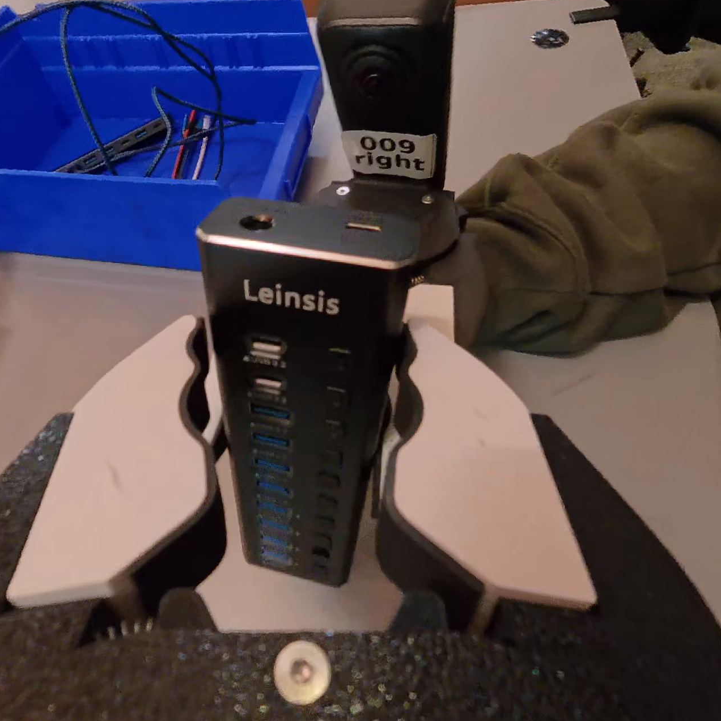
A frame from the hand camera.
For the spot at 712,148 and the spot at 291,500, which is farther from the camera?
spot at 712,148

Estimate the camera's range to the spot at 620,365. Use centimeters.
31

Is the spot at 475,271 nearer to the camera than the spot at 412,414, or the other way round?
spot at 412,414

Check whether the distance from the camera to the spot at 55,551 exceeds 10 centimetres.
no

